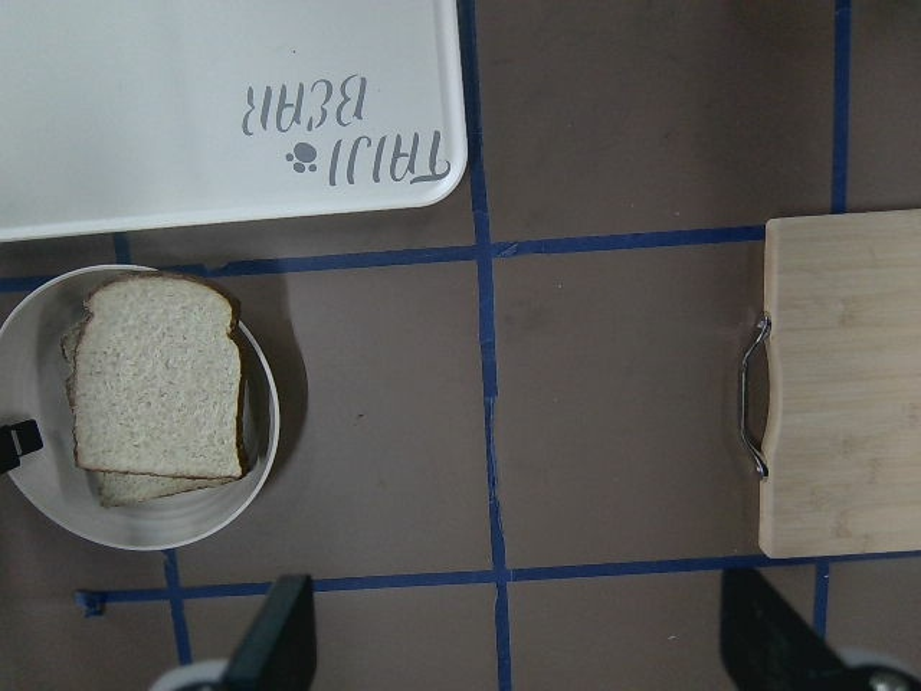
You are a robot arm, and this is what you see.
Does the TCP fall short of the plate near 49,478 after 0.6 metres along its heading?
no
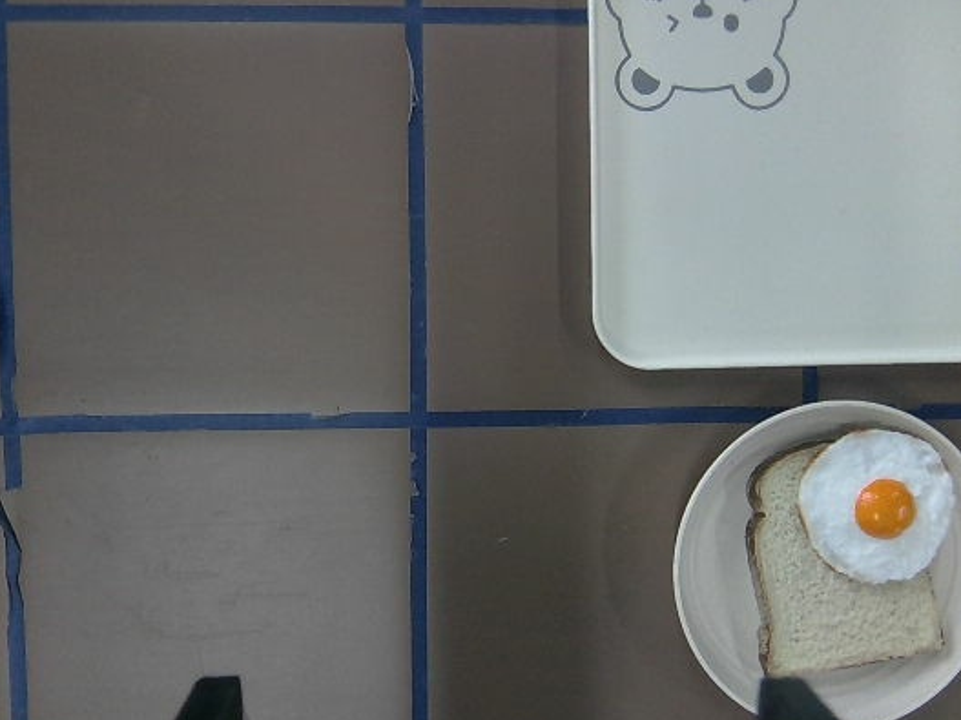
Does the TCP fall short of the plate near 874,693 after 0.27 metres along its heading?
yes
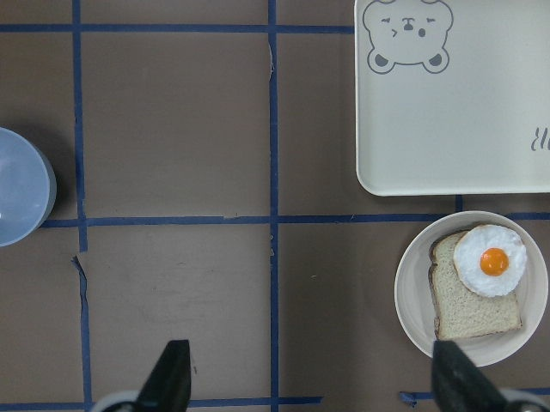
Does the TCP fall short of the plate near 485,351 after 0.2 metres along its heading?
yes
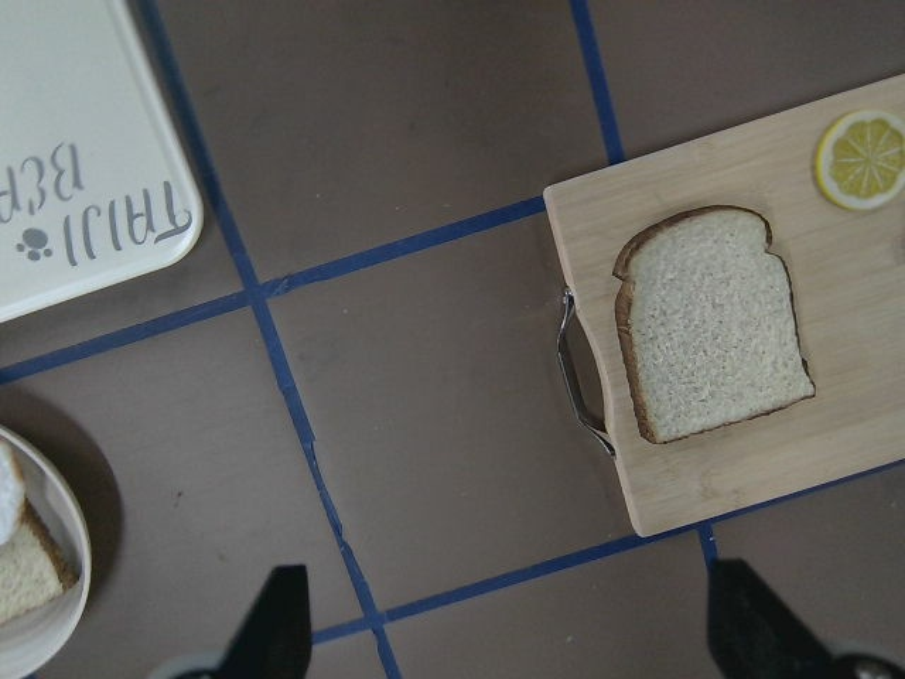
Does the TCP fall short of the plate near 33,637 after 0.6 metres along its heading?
no
